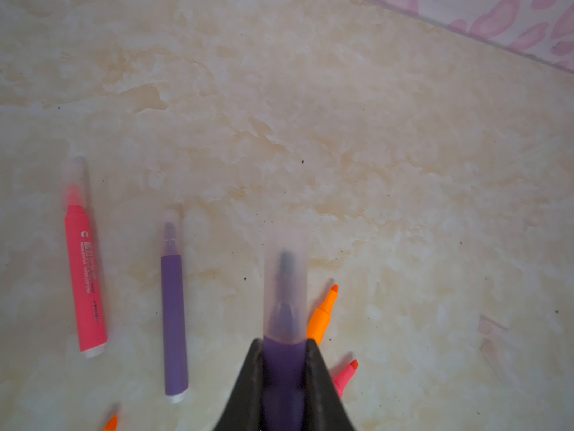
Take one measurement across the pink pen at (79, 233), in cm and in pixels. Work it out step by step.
True size ~ 14.8 cm
Edge pixels: (71, 160), (94, 355)
Size in the image = sqrt((94 - 71)**2 + (355 - 160)**2) = 196 px
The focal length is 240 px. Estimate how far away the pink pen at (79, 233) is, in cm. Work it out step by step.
Distance from the camera = focal length * true size / size in the image = 240 * 14.8 / 196 = 18.1 cm
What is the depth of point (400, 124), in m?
0.297
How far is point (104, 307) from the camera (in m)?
0.185
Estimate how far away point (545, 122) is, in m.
0.361
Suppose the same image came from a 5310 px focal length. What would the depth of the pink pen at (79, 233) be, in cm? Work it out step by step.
Distance from the camera = focal length * true size / size in the image = 5310 * 14.8 / 196 = 401.0 cm
